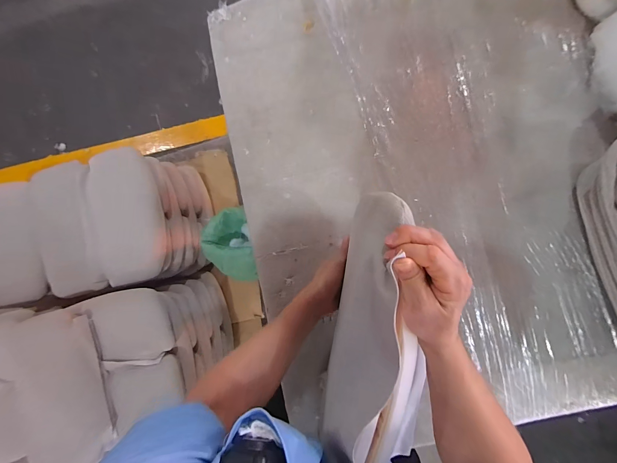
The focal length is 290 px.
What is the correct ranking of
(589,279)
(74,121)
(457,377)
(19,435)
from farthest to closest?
(74,121), (19,435), (589,279), (457,377)

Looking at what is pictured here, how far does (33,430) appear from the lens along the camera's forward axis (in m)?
0.843

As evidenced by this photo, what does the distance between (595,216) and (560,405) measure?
0.348 meters

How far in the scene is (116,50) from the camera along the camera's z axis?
1.465 meters

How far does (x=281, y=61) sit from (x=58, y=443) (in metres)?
1.200

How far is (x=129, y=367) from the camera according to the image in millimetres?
865

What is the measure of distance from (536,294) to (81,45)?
2126mm

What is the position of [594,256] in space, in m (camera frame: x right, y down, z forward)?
(0.512, 0.045, 0.521)

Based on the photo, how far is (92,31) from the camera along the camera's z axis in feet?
5.121

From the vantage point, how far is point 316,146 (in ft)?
2.008

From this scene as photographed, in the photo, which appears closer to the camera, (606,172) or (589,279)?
(606,172)

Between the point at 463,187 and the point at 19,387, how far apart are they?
1.287 metres

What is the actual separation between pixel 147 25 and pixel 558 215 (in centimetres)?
190.9

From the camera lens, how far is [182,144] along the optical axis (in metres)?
1.502

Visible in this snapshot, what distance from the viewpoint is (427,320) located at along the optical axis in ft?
1.002

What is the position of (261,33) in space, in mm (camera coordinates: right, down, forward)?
(-105, -446, 654)

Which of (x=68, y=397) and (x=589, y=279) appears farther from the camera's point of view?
(x=68, y=397)

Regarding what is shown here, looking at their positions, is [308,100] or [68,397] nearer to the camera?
[308,100]

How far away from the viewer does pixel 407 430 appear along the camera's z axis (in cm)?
45.5

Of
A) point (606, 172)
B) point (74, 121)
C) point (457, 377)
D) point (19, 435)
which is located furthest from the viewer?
point (74, 121)

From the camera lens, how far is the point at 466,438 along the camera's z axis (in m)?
0.343

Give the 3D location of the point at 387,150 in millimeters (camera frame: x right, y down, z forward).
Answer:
(162, -166, 598)

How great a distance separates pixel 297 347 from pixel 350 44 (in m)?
0.617
